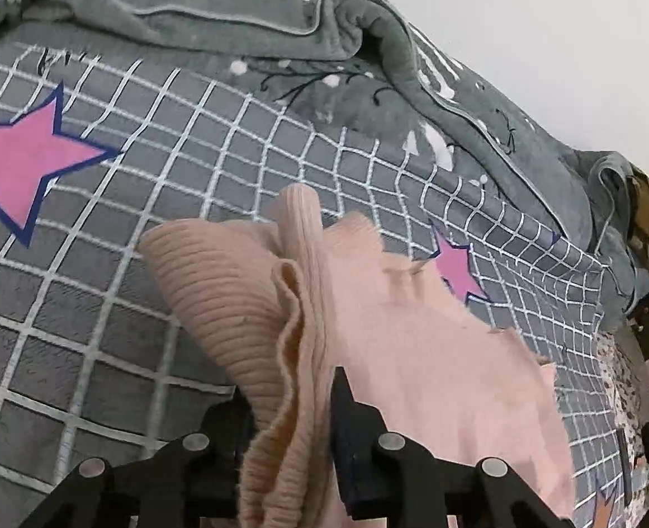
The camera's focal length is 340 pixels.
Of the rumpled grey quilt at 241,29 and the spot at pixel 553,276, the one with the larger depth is the spot at pixel 553,276.
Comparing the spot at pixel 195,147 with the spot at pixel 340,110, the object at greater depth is the spot at pixel 340,110.
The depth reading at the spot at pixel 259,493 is 3.1 inches.
